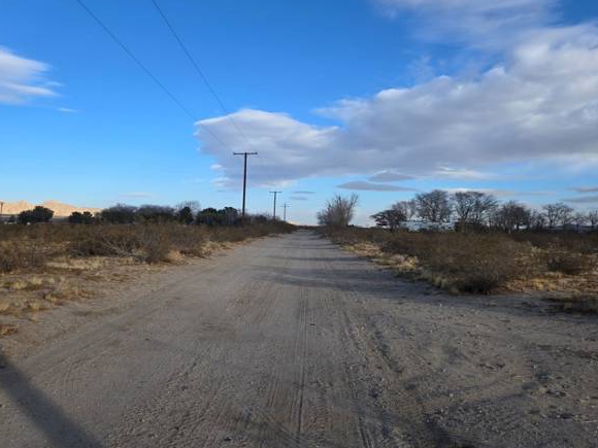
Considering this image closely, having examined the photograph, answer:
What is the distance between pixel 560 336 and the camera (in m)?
8.83

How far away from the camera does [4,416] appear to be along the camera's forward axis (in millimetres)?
5028

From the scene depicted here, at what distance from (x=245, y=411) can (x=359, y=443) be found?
1.27 m

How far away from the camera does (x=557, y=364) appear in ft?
23.1

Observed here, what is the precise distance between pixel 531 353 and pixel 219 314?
5.92 metres

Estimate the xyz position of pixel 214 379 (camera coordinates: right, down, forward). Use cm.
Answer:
(-98, 182, 632)

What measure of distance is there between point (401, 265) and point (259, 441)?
19.6 meters

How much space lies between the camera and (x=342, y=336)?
9079 millimetres

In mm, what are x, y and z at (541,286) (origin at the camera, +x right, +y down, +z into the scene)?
(6673, 1731, 14564)

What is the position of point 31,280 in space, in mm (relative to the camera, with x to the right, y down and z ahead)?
(-6949, 1476, 14230)

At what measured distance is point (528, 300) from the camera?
1264cm

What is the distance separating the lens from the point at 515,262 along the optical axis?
14874 mm

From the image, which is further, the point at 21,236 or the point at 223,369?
the point at 21,236

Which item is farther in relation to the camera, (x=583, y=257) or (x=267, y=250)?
(x=267, y=250)

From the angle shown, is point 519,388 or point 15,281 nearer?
point 519,388

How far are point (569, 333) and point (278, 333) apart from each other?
497 centimetres

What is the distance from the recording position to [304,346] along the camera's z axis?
8.19 m

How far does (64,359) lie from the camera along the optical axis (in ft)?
23.4

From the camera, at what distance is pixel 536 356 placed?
295 inches

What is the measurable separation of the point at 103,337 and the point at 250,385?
11.6 feet

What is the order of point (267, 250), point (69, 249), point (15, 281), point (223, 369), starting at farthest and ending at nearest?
point (267, 250) > point (69, 249) > point (15, 281) > point (223, 369)

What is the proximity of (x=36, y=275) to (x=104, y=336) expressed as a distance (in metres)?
8.33

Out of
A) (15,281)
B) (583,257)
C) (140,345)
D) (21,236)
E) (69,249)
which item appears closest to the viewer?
(140,345)
